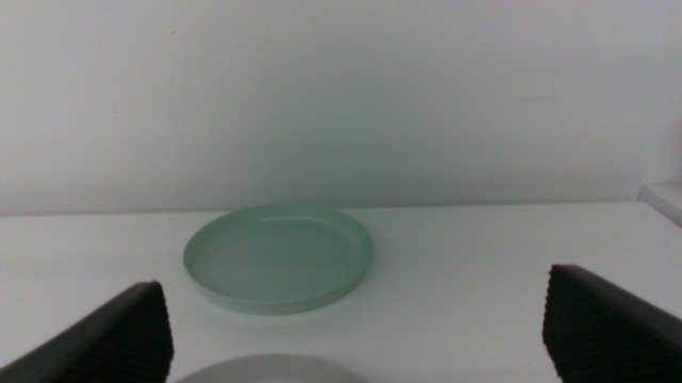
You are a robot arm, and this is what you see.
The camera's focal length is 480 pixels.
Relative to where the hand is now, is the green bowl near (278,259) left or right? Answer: left
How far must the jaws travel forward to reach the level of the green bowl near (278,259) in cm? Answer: 34.5cm
